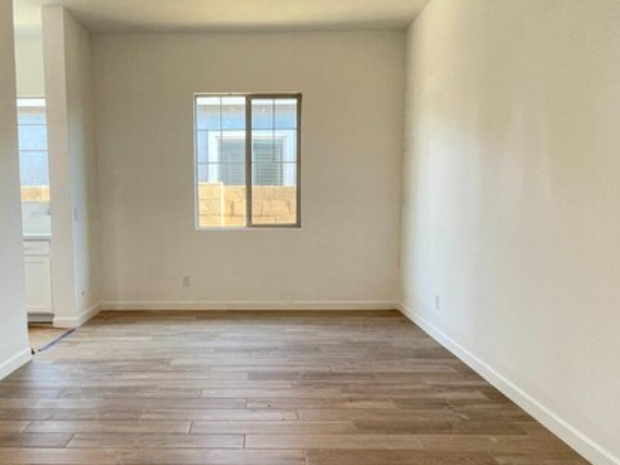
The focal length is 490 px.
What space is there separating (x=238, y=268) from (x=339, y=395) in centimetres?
263

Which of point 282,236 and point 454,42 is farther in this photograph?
point 282,236

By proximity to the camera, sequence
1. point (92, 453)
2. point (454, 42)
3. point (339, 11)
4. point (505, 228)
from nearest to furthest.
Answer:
point (92, 453), point (505, 228), point (454, 42), point (339, 11)

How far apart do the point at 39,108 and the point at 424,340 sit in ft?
14.6

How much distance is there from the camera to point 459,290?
3801mm

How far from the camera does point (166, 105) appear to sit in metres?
5.11

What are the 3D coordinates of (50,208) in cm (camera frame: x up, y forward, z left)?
(23, 436, 243)

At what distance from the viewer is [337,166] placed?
210 inches

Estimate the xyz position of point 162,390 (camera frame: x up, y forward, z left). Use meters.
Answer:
(-0.98, 2.91, 0.91)

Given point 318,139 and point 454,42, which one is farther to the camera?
point 318,139

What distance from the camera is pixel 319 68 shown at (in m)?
5.24

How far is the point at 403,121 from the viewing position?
5339mm

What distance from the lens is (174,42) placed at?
5064 mm

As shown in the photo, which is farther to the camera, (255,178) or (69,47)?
(255,178)

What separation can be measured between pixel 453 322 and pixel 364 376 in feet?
3.23

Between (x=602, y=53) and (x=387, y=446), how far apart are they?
77.7 inches

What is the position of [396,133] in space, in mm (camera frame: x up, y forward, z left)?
(1042, 5370, -888)

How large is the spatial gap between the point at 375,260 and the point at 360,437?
3159 millimetres

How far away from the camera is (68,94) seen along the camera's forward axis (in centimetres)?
433

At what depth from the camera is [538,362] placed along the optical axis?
2708 mm

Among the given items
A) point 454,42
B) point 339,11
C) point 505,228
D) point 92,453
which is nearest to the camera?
point 92,453

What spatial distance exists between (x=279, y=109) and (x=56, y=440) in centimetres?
399

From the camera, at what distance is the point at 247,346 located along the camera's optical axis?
3910 mm
